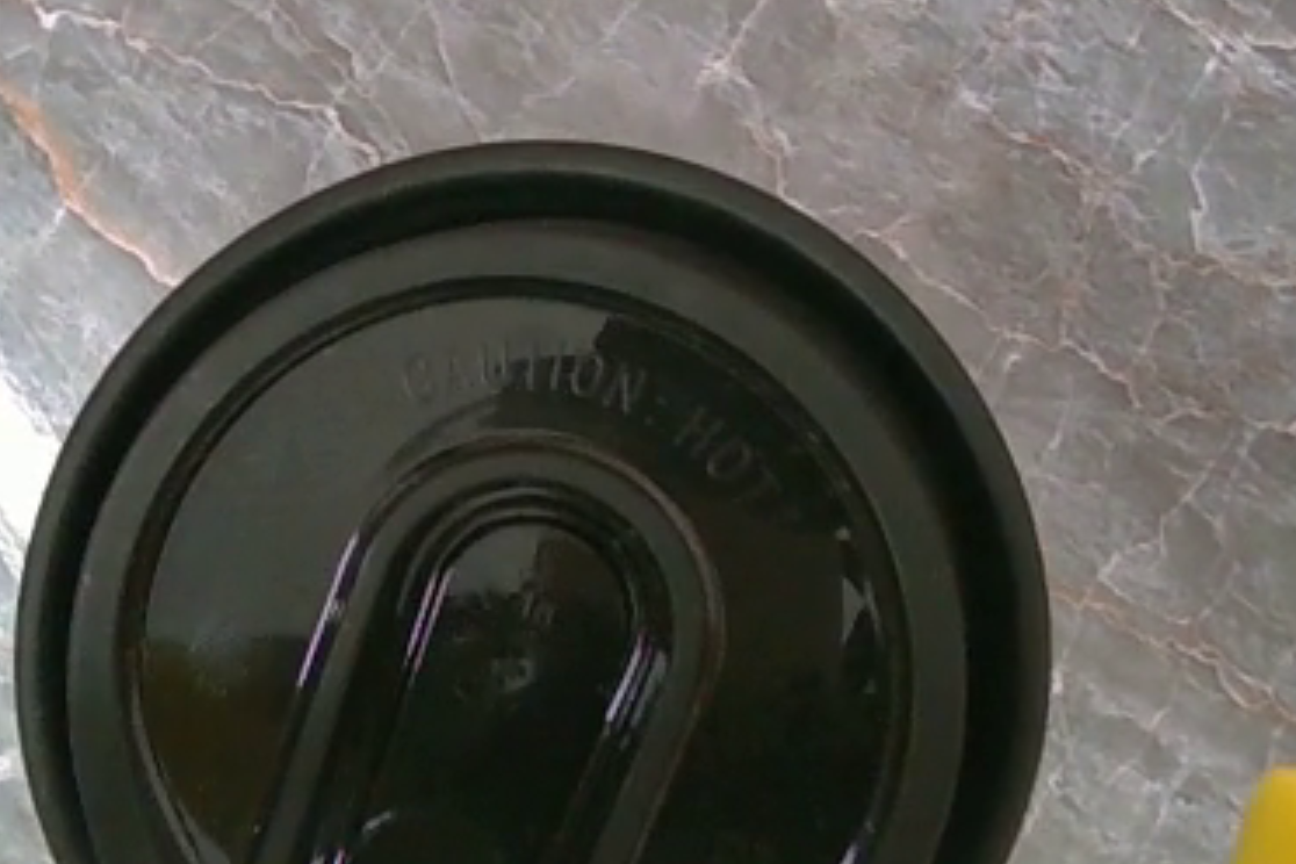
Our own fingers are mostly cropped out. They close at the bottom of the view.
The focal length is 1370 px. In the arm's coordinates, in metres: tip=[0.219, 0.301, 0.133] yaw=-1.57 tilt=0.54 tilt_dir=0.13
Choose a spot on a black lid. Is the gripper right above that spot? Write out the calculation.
Black lid: pixel (534, 628)
Spot straight below the gripper: (587, 752)
Offset right in the image ~ -0.005 m
Offset up in the image ~ 0.010 m
Image right, in the arm's axes = (cos(yaw), sin(yaw)) = (cos(-1.57), sin(-1.57)) = (0.001, -1.000)
Image up, in the arm's axes = (-sin(yaw), cos(yaw)) = (1.000, 0.001)
Move = offset right * image right + offset up * image up = -0.005 * (0.001, -1.000) + 0.010 * (1.000, 0.001) = (0.010, 0.005) m
New position = tip + move = (0.219, 0.301) + (0.010, 0.005) = (0.229, 0.306) m
Length of the move = sqrt(0.010**2 + 0.005**2) = 0.011 m
Lined up (within 0.02 m)? 0.011 < 0.02, so yes
